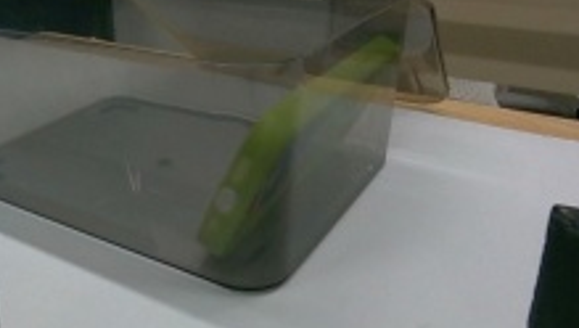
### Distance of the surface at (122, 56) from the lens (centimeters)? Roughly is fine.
21

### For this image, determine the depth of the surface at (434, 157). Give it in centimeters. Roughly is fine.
36

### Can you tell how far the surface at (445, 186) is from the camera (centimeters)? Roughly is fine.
33

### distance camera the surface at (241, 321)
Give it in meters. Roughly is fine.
0.22

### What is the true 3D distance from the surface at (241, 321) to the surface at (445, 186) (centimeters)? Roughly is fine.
16

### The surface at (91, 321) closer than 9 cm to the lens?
No

